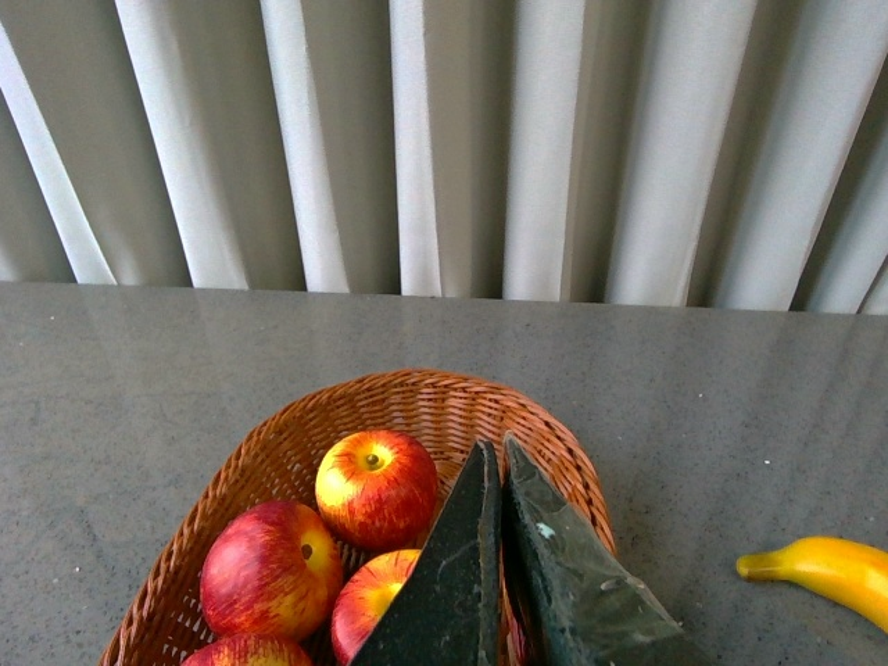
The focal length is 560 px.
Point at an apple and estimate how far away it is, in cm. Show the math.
Position in the image: (272, 568)
Edge pixels: (204, 564), (342, 574)
Span in pixels = √((342 − 204)² + (574 − 564)²) = 138 px
Actual span ≈ 7.0 cm
Distance = focal length × actual span / span in pixels = 560 × 7.0 / 138 = 28.4 cm
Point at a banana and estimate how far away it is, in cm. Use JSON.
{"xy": [840, 569], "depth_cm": 32.8}
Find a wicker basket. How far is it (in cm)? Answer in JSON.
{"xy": [448, 410], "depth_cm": 42.3}
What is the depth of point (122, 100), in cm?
60.8
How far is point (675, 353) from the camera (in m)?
0.578
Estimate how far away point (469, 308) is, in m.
0.668
